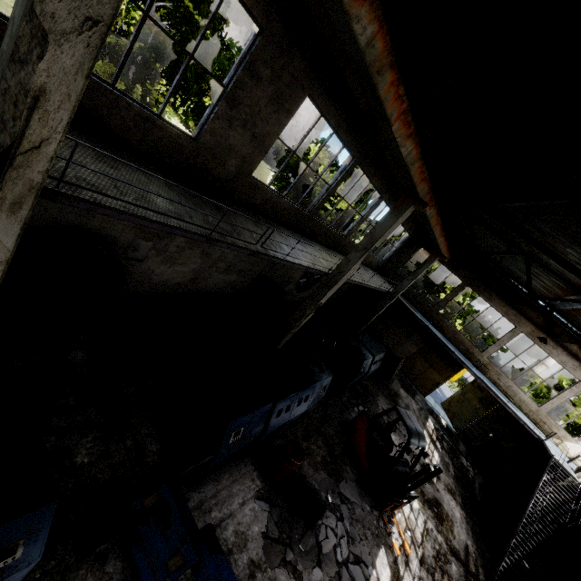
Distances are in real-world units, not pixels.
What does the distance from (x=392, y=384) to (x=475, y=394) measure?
22.6ft

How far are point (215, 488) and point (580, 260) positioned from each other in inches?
492

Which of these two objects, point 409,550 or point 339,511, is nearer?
point 339,511

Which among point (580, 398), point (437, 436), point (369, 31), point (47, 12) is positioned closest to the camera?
point (47, 12)

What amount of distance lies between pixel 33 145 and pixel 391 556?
11700mm

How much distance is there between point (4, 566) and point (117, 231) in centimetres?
616

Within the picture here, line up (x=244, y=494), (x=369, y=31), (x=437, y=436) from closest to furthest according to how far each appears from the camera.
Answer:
1. (x=369, y=31)
2. (x=244, y=494)
3. (x=437, y=436)

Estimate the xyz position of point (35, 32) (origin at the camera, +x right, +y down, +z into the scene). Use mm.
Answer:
(-1993, -2021, 2273)

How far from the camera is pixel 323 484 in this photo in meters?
8.52

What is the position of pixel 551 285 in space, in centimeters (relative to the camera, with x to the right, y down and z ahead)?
(1247, -24, 1388)

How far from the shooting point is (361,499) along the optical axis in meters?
9.09

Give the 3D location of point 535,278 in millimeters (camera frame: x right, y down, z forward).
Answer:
(12528, -628, 14875)

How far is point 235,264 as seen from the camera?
438 inches

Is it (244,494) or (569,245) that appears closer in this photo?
(244,494)

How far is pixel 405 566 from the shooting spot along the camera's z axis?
27.2 feet

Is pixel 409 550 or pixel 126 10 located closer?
pixel 409 550

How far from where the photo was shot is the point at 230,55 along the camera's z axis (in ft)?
58.9

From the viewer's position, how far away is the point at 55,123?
2.70m

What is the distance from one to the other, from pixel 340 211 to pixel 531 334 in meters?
14.6

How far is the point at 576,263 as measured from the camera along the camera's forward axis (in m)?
9.72

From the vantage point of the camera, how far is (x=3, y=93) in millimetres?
2436

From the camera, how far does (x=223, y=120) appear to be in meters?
6.76

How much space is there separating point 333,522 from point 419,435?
13.5 ft
